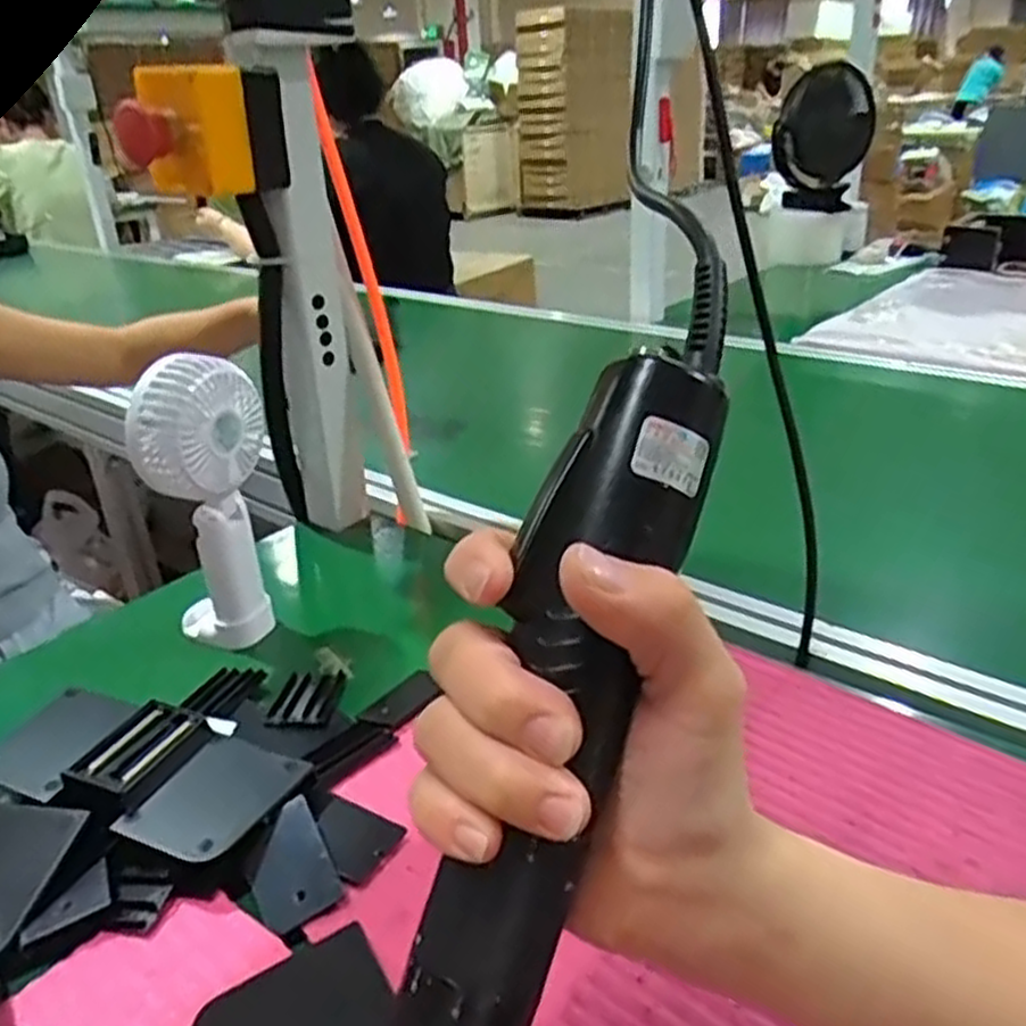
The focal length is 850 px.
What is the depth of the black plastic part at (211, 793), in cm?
41.3
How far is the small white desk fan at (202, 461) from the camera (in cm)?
54.8
